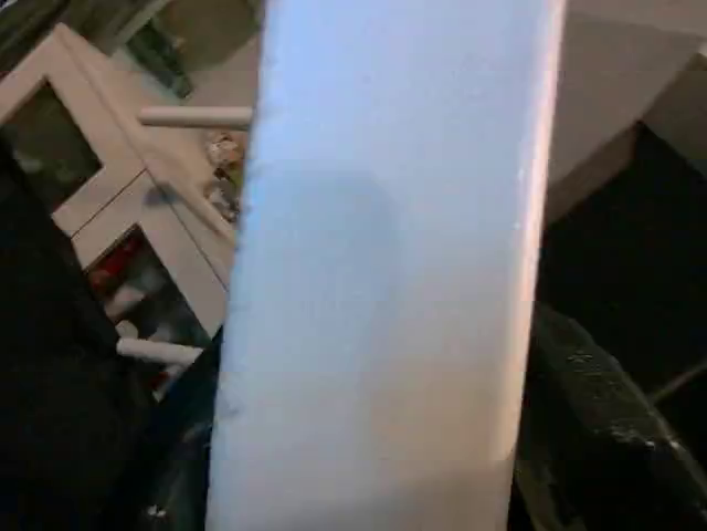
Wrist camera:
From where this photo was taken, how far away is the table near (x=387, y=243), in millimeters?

64

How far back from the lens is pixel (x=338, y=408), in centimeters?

6.5

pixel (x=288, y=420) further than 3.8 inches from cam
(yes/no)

No

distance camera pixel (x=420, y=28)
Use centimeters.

6.6

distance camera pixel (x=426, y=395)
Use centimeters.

6.4

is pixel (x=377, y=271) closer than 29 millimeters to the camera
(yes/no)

No

